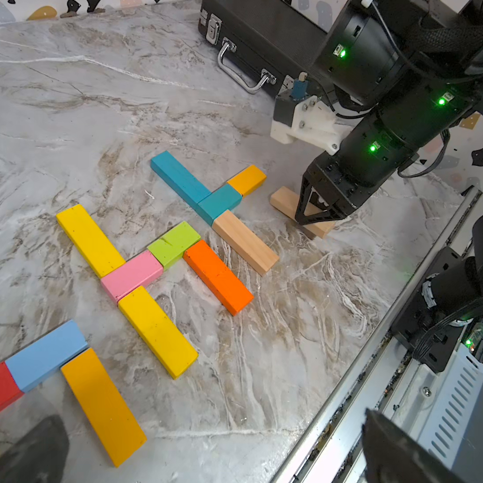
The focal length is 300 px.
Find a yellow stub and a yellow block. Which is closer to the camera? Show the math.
Yellow stub: at (95, 247), depth ≈ 31.8 cm
Yellow block: at (119, 432), depth ≈ 24.4 cm
Comparison: 24.4 < 31.8
Closer: yellow block
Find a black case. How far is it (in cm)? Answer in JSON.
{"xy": [278, 40], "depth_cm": 53.9}
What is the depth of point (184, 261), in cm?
35.2
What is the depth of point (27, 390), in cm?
24.9
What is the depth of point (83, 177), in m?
0.38
